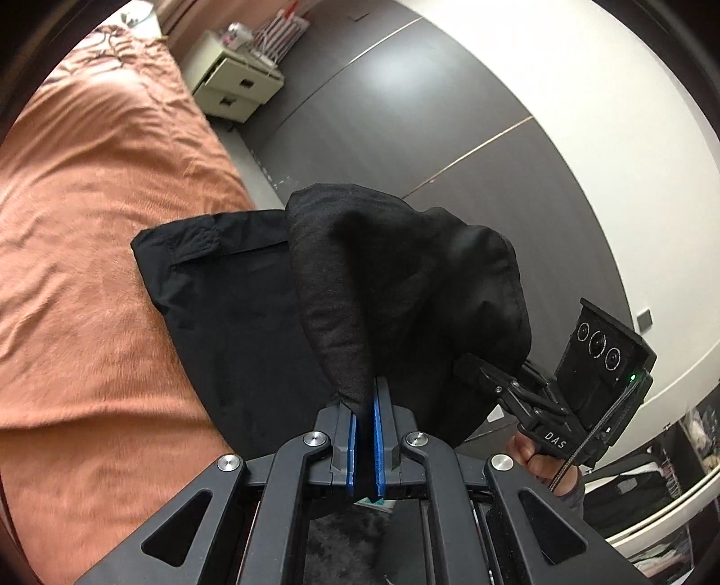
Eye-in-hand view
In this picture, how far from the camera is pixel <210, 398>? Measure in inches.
Approximately 7.3 in.
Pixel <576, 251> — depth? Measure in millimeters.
831 mm, roughly.
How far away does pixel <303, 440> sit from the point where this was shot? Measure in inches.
Looks like 3.1 in.
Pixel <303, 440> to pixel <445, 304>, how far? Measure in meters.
Estimated: 0.109 m.
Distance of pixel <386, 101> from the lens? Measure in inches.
Its depth is about 35.1 in.
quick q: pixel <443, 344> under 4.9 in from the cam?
No.
